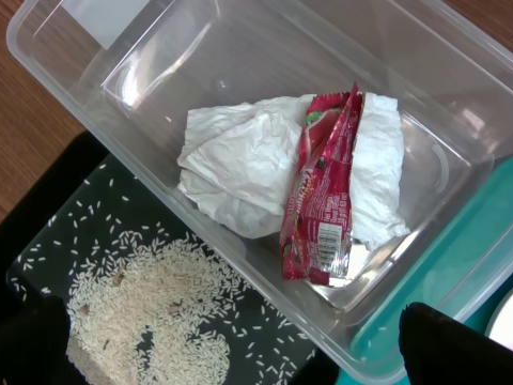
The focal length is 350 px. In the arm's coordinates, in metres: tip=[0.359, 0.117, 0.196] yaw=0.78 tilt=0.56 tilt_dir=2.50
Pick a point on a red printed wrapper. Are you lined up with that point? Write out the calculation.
Red printed wrapper: pixel (316, 220)
Going straight down, the gripper lands at: (252, 271)
Gap right in the picture: about 0.042 m
Gap up in the picture: about 0.030 m
Picture right, in the arm's axes = (cos(yaw), sin(yaw)) = (cos(0.78), sin(0.78)) = (0.711, 0.703)
Picture up, in the arm's axes = (-sin(yaw), cos(yaw)) = (-0.703, 0.711)
Move = gap right * picture right + gap up * picture up = 0.042 * (0.711, 0.703) + 0.030 * (-0.703, 0.711) = (0.009, 0.051) m
New position = tip + move = (0.359, 0.117) + (0.009, 0.051) = (0.368, 0.168) m
Length of the move = sqrt(0.009^2 + 0.051^2) = 0.052 m
Lined up (within 0.02 m)? 0.052 >= 0.02, so no
